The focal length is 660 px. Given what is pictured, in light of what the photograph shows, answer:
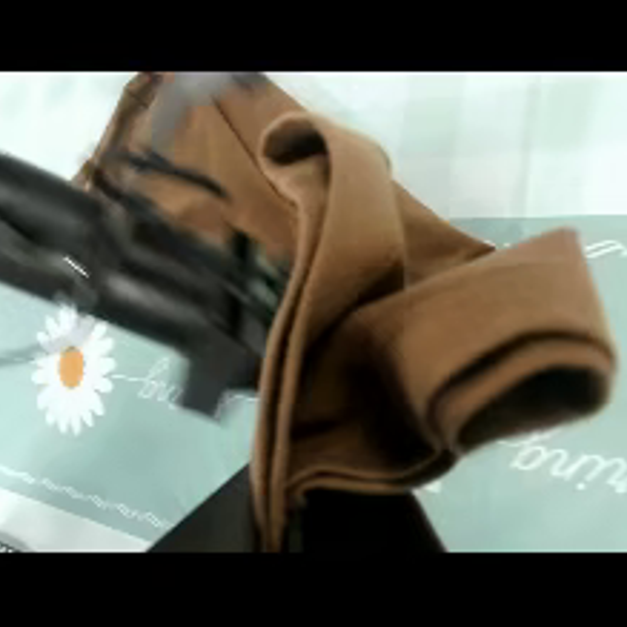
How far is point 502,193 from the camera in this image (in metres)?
0.418

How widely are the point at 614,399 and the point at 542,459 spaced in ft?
0.169

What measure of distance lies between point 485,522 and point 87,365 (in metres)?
0.385

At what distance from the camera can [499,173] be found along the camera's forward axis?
421mm

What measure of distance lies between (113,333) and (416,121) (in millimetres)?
322

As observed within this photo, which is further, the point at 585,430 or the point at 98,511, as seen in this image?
the point at 98,511

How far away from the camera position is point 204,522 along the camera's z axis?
0.140m

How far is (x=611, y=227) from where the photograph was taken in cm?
38.5

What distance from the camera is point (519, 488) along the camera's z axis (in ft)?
1.288

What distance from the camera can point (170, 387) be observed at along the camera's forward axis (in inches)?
21.47

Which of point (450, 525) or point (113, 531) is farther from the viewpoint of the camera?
point (113, 531)

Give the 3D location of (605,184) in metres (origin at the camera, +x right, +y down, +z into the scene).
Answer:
(0.165, -0.072, 0.389)

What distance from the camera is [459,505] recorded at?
16.06 inches

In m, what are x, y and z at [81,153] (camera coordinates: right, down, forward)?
(-0.227, -0.157, 0.637)

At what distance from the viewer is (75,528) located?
58.6 centimetres

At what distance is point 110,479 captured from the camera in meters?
0.570

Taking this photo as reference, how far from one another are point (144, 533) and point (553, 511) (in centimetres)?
33.1

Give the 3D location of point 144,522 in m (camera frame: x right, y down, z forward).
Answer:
(-0.144, 0.178, 0.544)

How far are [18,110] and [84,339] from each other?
0.911ft

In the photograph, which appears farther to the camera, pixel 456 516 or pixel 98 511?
pixel 98 511

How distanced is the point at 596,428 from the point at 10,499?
55.0cm
